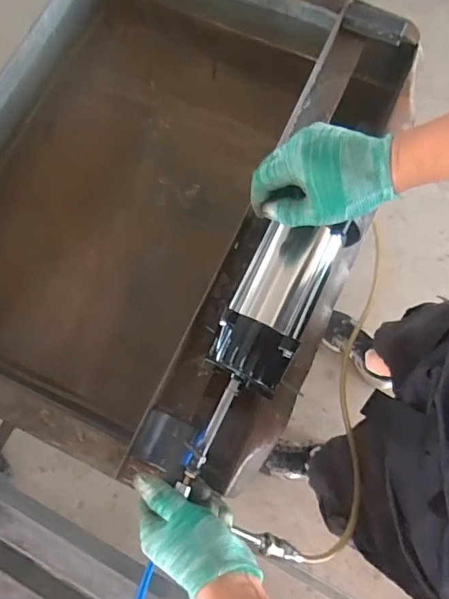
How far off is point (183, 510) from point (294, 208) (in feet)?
0.992

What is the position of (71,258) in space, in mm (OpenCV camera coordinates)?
(-288, -78, 826)

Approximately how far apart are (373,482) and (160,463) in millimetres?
257

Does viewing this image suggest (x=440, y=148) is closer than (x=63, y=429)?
Yes

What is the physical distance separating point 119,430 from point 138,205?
0.382 meters

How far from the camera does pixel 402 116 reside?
25.53 inches

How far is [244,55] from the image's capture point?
0.824m

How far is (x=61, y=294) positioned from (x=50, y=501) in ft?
2.302

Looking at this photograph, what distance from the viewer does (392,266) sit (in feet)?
4.619

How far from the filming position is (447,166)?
0.390 meters

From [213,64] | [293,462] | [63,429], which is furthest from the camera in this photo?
[293,462]

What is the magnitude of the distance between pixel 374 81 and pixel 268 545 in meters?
0.714

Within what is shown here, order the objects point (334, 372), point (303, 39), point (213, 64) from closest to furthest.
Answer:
point (303, 39) < point (213, 64) < point (334, 372)

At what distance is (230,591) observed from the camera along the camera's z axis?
382mm

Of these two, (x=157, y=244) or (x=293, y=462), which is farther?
(x=293, y=462)

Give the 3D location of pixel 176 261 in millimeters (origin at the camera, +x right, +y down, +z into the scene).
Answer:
(-89, -70, 807)

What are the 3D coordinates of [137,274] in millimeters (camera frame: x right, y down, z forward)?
(-162, -48, 813)

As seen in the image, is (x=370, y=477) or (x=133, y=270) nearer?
(x=370, y=477)

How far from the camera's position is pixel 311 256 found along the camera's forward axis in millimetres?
514

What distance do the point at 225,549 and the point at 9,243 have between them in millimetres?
632

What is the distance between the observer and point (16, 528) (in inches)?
20.29

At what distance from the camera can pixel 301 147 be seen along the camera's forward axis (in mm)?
410

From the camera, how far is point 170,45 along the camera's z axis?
85.2cm
